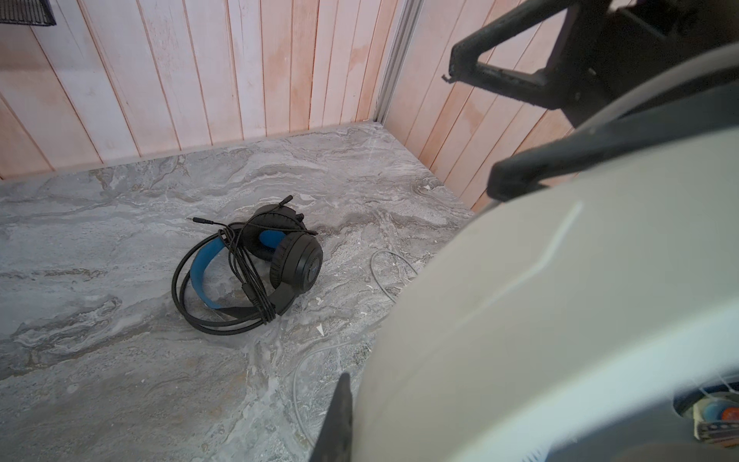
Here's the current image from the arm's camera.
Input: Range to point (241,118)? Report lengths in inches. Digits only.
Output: 25.8
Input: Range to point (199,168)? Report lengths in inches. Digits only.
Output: 22.3
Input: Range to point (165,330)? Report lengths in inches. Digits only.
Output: 14.8
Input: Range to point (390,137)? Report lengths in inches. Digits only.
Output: 34.2
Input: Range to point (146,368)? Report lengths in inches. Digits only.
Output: 13.6
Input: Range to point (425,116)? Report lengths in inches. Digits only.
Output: 32.5
